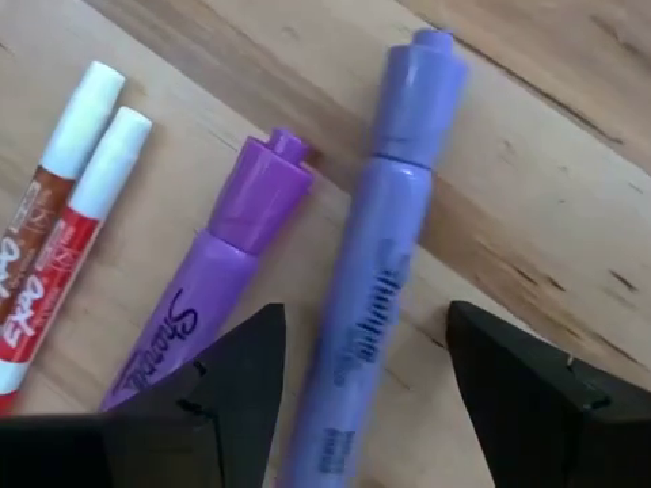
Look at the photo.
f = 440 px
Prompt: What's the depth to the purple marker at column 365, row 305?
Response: 96 millimeters or so.

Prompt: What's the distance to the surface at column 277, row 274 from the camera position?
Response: About 116 millimeters.

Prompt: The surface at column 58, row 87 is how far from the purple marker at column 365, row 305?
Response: Roughly 103 millimeters.

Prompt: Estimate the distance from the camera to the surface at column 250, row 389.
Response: Its depth is about 74 millimeters.

